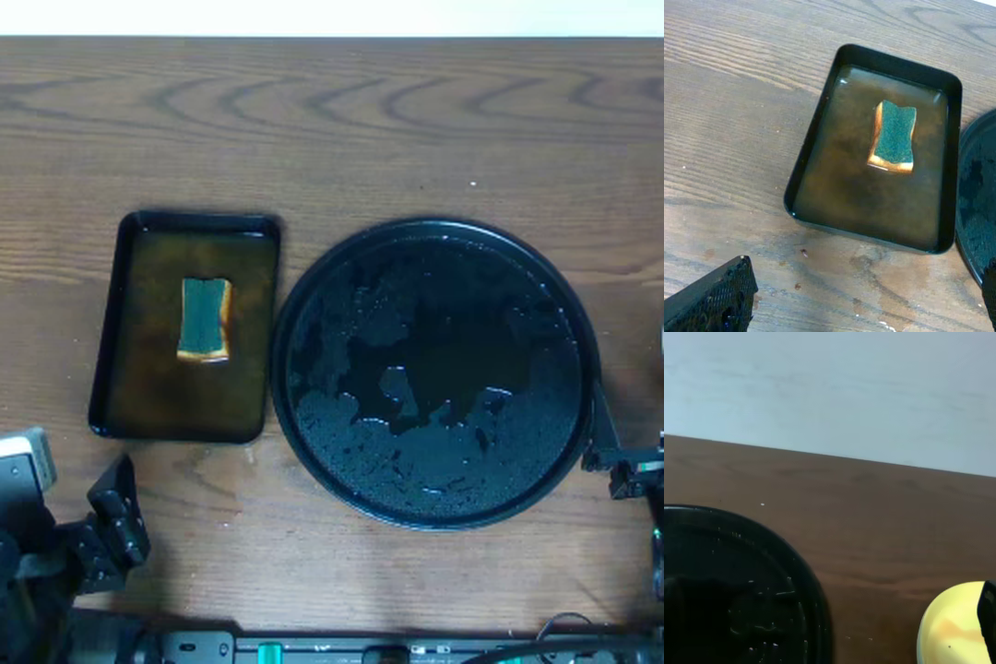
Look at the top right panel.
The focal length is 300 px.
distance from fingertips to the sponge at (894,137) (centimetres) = 30
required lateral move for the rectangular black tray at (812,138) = left
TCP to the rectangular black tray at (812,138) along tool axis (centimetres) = 29
